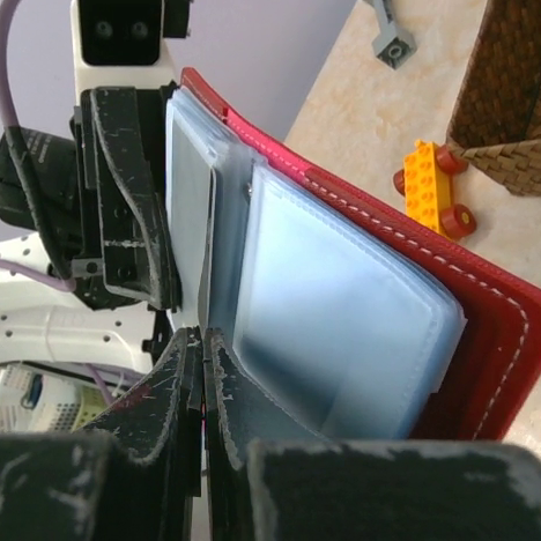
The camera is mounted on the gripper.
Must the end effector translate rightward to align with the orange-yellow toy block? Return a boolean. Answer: true
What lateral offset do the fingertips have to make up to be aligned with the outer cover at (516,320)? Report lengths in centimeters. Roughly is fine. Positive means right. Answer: +5
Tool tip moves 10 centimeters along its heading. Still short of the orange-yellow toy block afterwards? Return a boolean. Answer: true
